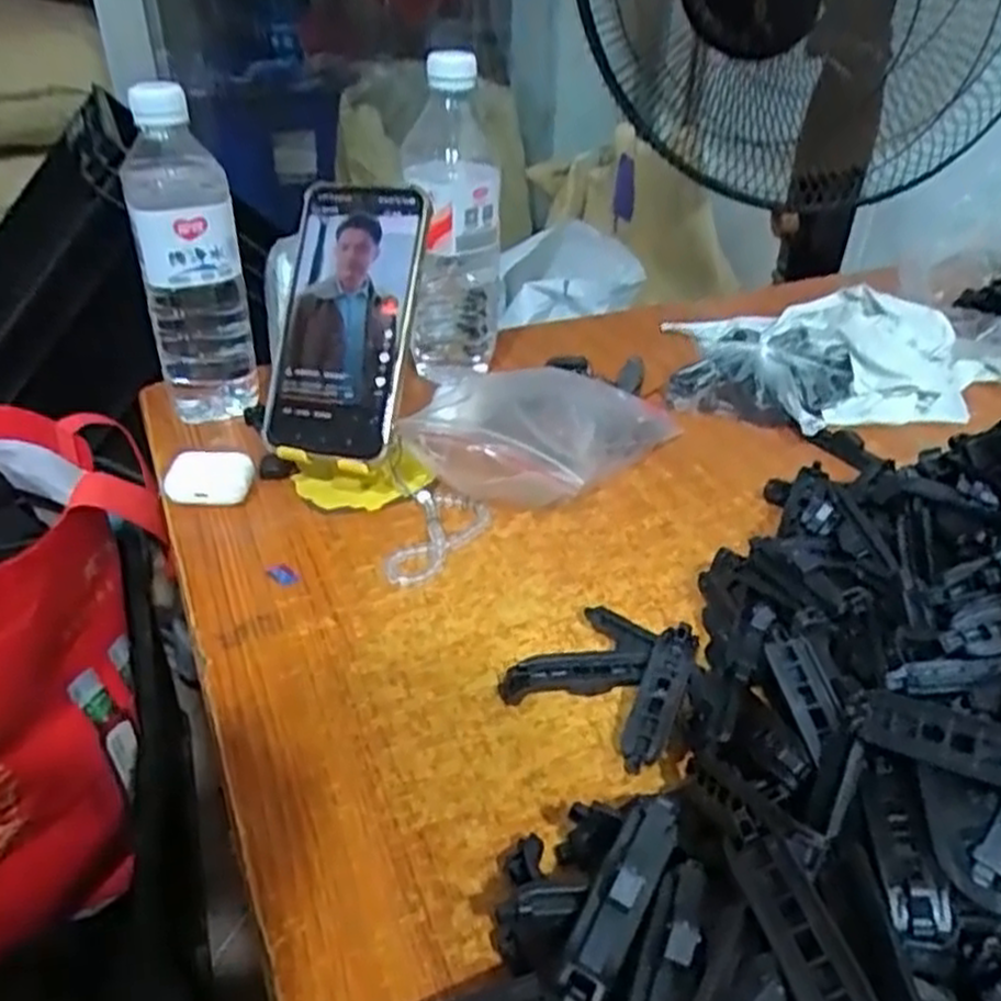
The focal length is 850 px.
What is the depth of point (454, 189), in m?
0.59
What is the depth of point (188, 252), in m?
0.52
